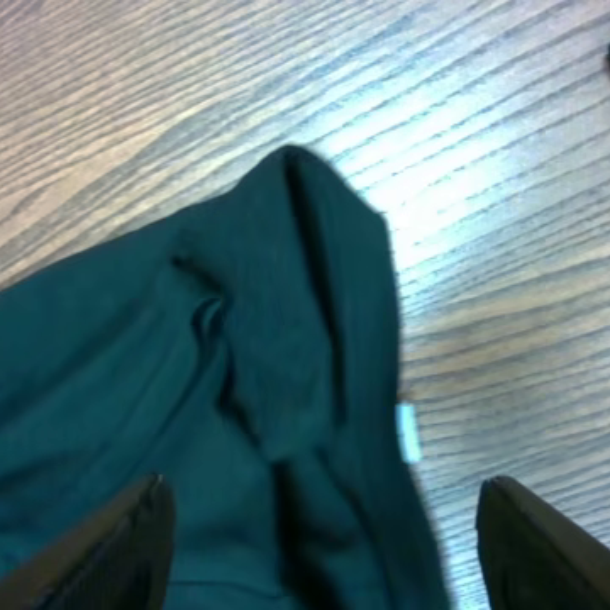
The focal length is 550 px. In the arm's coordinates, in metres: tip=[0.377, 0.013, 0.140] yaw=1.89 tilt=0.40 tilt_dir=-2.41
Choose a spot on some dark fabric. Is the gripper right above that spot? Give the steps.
Dark fabric: pixel (183, 358)
Going straight down, the gripper lands at: (380, 363)
Gap right in the picture ≈ -0.088 m
Gap up in the picture ≈ -0.001 m
Picture right, in the arm's axes = (cos(yaw), sin(yaw)) = (cos(1.89), sin(1.89)) = (-0.314, 0.949)
Picture up, in the arm's axes = (-sin(yaw), cos(yaw)) = (-0.949, -0.314)
Move = gap right × picture right + gap up × picture up = -0.088 × (-0.314, 0.949) + (-0.001) × (-0.949, -0.314) = (0.029, -0.083) m
Goal = tip + move = (0.377, 0.013) + (0.029, -0.083) = (0.406, -0.070) m
Distance to move = √(0.029² + (-0.083)²) = 0.088 m
Lined up (within 0.02 m)? 0.088 ≥ 0.02, so no
